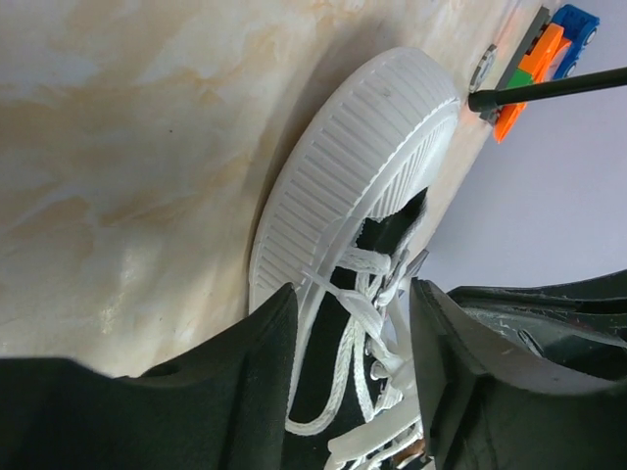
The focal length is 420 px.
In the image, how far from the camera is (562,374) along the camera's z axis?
0.069 metres

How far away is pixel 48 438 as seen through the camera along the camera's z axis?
0.036 m

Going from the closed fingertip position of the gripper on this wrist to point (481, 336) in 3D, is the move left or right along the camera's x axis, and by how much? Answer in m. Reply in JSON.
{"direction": "right", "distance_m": 0.022}

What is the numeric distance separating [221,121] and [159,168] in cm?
2.0

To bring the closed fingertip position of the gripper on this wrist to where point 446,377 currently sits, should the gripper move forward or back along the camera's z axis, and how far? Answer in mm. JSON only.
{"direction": "back", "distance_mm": 54}

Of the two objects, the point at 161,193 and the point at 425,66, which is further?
the point at 425,66

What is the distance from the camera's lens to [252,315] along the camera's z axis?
10.7 cm

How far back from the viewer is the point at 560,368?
0.076 metres

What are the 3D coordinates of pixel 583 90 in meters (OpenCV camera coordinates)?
(0.206, -0.111, 0.302)

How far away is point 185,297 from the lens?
0.481ft

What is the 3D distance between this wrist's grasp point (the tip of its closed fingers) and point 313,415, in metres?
0.072

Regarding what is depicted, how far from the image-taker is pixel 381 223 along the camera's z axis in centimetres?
14.7

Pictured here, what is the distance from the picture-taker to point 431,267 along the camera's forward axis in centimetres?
83.0

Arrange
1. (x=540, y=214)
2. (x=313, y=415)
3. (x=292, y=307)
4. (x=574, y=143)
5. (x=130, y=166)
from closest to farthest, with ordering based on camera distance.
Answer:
(x=130, y=166), (x=292, y=307), (x=313, y=415), (x=574, y=143), (x=540, y=214)

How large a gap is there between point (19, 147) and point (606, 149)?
2.422 ft

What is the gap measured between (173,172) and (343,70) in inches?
2.93

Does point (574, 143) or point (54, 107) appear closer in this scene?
point (54, 107)

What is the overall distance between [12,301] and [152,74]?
53 millimetres

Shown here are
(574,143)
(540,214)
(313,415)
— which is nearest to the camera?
(313,415)

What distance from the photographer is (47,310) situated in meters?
0.100

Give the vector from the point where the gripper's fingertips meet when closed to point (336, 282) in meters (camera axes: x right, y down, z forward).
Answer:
(-0.008, -0.002, 0.003)

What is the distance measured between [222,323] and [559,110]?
2.141 feet

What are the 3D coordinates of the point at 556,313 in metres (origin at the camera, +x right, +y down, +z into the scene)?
(0.112, 0.036, 0.183)

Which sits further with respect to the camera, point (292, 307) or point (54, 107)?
point (292, 307)

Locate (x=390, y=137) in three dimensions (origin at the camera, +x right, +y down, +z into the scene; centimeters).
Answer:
(2.4, -3.0, 13.0)

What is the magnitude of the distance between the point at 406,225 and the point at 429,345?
72 millimetres

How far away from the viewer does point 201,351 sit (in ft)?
0.281
